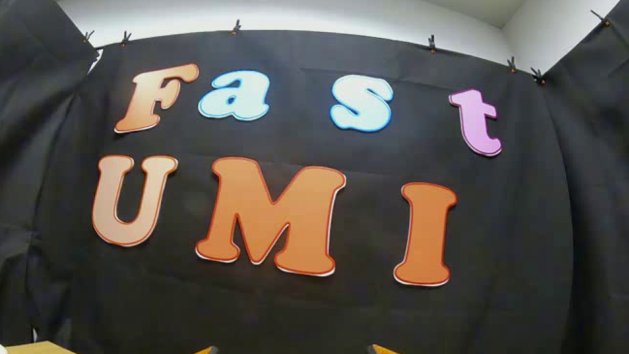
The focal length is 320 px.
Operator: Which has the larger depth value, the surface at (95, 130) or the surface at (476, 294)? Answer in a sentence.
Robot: Looking at the surface at (95, 130) and the surface at (476, 294), the one further back is the surface at (95, 130).
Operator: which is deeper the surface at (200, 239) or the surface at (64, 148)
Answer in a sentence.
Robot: In this photo, of the surface at (200, 239) and the surface at (64, 148), the more distant one is the surface at (64, 148).
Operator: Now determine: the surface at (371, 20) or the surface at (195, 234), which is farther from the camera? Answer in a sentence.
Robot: Between the surface at (371, 20) and the surface at (195, 234), the more distant from the lens is the surface at (371, 20).
